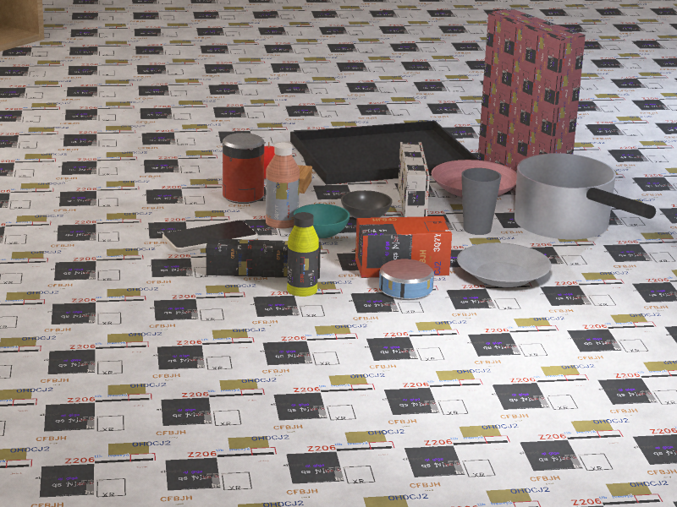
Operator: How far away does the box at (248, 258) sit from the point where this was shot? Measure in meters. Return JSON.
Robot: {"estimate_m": 2.3}
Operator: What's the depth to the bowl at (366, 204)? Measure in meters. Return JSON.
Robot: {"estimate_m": 2.6}
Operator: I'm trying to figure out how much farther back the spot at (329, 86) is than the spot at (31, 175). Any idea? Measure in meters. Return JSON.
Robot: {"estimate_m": 0.5}
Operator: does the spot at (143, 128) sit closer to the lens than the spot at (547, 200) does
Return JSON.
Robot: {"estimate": false}
